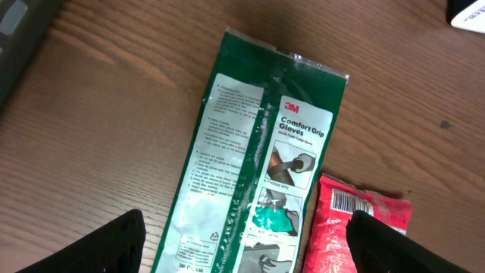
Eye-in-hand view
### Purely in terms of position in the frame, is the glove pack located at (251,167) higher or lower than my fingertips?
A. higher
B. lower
A.

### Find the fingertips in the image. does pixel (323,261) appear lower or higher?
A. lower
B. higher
A.

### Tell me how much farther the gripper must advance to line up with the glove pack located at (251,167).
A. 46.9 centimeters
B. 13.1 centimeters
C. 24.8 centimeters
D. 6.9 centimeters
B.

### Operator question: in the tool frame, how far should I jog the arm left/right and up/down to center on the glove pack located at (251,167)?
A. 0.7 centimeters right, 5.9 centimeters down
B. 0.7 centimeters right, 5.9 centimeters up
A.

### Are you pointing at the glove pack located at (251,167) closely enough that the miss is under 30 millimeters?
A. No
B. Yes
A.

